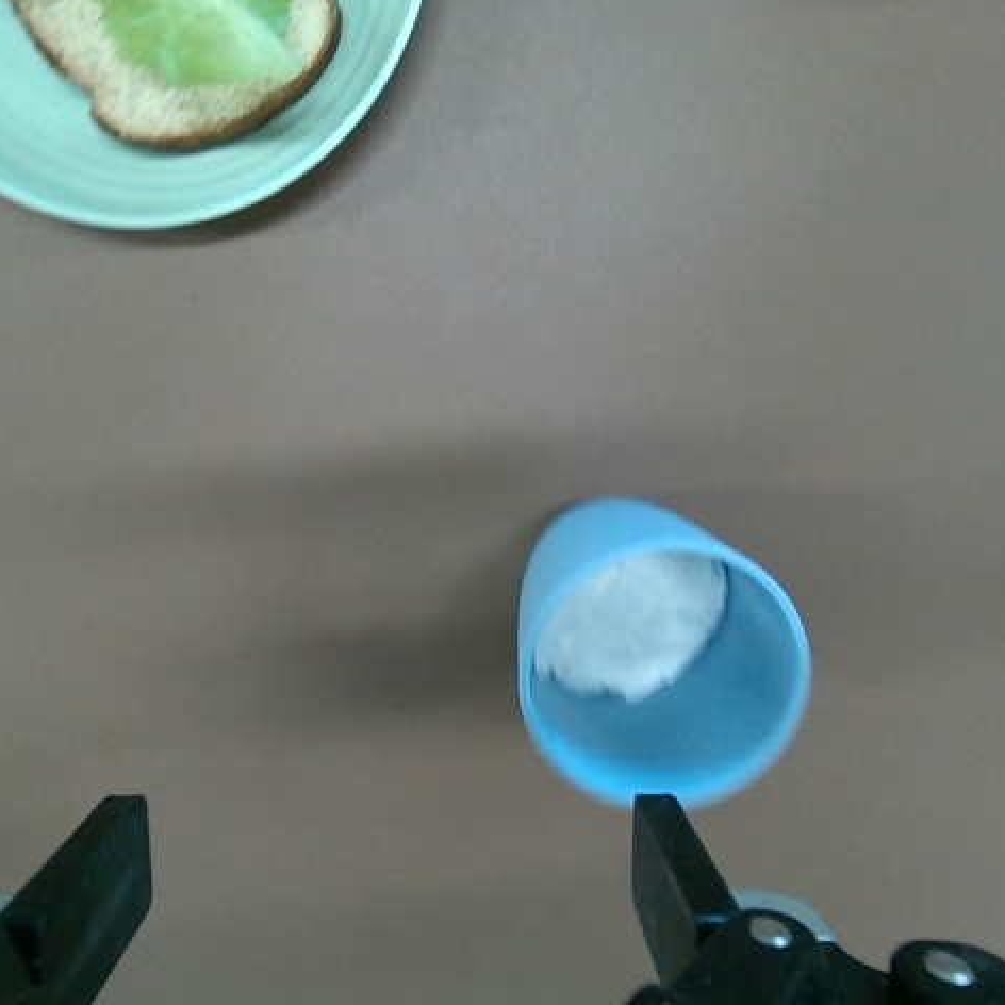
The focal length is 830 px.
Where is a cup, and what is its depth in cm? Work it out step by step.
Location: (705, 733)
Endpoints: (518, 653), (810, 653)
Apparent size = 810 - 518 = 292 px
True size ≈ 8.8 cm
Distance from the camera = focal length · true size / apparent size = 830 · 8.8 / 292 = 25.0 cm
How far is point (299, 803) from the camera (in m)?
0.354
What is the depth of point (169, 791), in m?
0.354
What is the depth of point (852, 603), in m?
0.329
